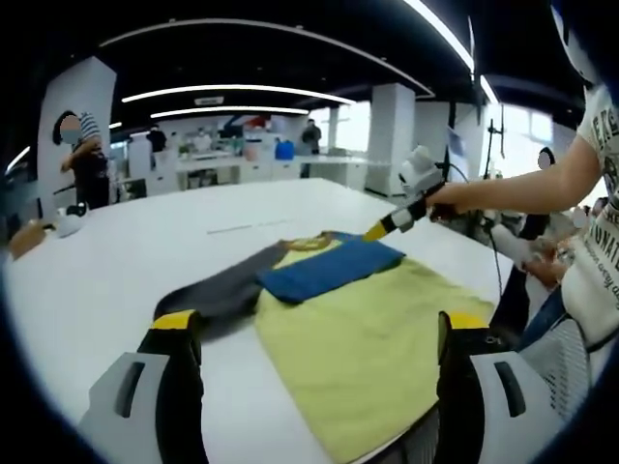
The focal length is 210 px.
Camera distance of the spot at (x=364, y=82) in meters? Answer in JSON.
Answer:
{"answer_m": 3.896}
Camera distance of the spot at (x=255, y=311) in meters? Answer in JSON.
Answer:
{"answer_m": 0.274}
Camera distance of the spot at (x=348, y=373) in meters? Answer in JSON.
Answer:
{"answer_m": 0.190}
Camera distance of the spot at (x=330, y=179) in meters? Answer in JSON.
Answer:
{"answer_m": 3.423}
